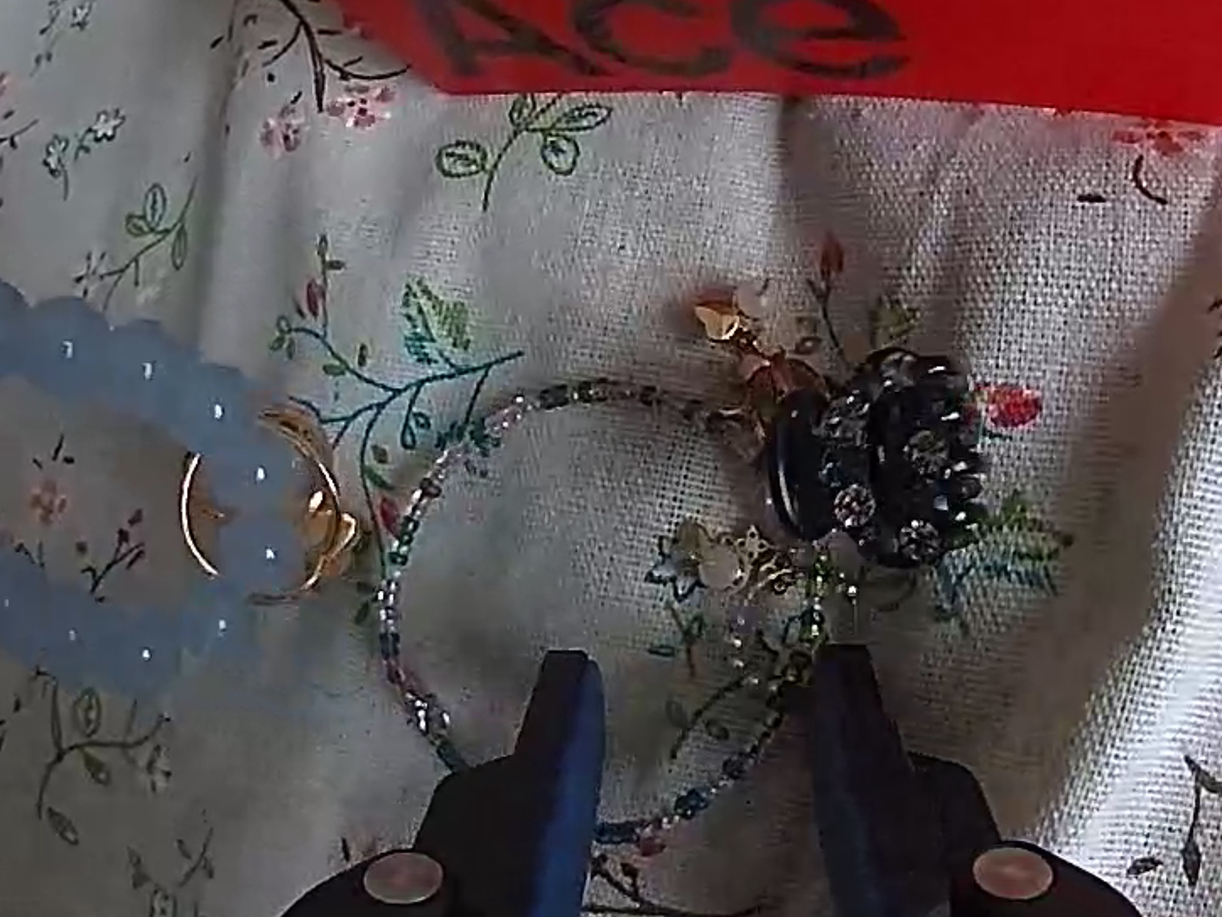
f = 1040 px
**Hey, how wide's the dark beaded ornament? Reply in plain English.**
The width of the dark beaded ornament is 0.026 m.

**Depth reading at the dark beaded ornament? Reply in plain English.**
The distance between the lens and the dark beaded ornament is 0.115 m.

